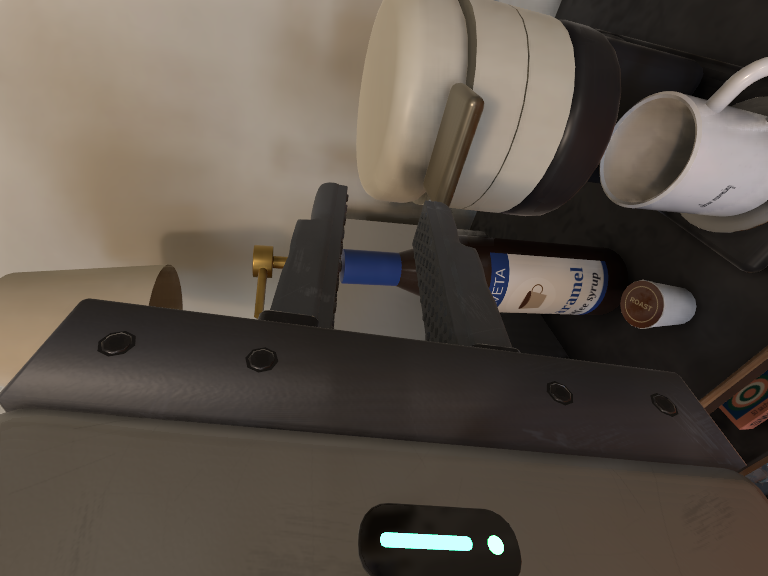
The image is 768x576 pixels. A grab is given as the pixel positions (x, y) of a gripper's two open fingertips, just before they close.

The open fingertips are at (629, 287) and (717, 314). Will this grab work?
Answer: No

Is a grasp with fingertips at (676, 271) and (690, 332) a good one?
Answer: Yes

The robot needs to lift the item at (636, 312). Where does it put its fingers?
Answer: [[665, 339], [667, 270]]

